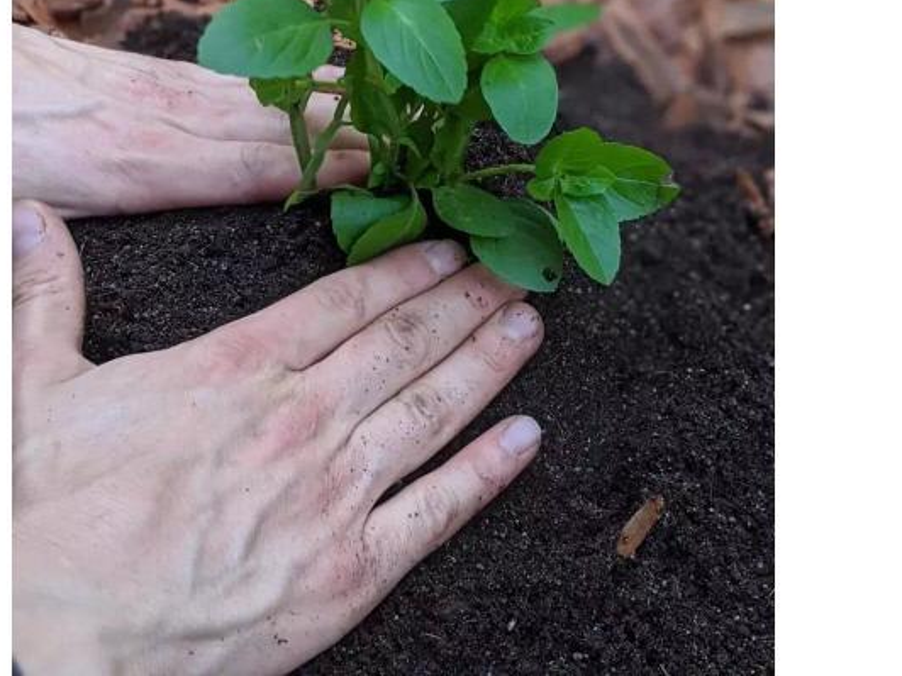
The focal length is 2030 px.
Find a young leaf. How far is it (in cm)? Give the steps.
Pixel: (265, 38)
Opposite edges: (199, 41), (329, 34)
Apparent size = sqrt((329 - 199)^2 + (41 - 34)^2) = 130 px
True size ≈ 4.7 cm
Depth = focal length * true size / apparent size = 2030 * 4.7 / 130 = 73.4 cm
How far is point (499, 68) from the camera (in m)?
0.789
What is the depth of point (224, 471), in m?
0.778
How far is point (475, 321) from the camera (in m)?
0.863
